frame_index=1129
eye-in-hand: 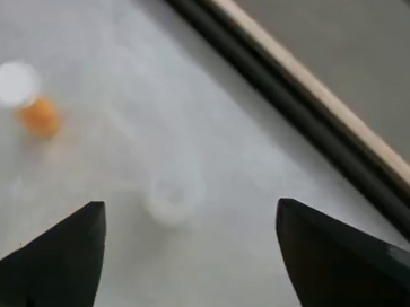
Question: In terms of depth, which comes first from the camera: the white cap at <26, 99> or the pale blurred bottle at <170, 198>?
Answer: The white cap is in front.

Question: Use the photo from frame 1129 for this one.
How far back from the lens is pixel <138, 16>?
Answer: 0.270 m or so.

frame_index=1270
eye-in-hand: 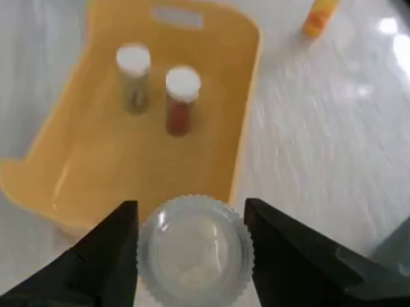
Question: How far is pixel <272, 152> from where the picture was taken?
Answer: Approximately 0.327 m.

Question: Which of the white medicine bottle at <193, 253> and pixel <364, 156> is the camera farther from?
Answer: Pixel <364, 156> is more distant.

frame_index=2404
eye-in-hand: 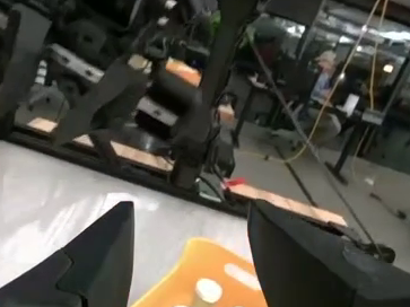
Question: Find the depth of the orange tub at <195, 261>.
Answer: About 0.422 m.

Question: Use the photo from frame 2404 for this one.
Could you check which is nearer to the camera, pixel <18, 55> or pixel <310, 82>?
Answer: Pixel <18, 55>, it seems.

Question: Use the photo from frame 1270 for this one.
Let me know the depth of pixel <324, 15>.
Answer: Pixel <324, 15> sits about 0.385 m away.

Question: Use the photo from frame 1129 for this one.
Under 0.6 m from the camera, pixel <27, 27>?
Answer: Yep

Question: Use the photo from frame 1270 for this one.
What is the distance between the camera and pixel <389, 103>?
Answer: I'd say 0.372 m.

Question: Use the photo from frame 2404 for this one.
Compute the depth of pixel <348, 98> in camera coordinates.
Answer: Looks like 4.106 m.

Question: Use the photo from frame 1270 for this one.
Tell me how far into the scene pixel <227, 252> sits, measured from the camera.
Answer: The camera is 0.090 m from pixel <227, 252>.

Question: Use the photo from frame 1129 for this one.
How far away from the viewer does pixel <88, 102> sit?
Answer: About 0.248 m.

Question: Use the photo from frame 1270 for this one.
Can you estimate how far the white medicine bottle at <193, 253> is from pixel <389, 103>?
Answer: Roughly 0.342 m.

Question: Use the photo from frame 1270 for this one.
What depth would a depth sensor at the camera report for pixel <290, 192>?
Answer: Around 0.309 m.

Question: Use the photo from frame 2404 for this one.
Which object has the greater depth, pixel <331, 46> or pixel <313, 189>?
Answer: Pixel <331, 46> is the farther one.

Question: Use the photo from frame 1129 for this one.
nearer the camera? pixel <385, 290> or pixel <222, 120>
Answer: Pixel <385, 290> is closest.

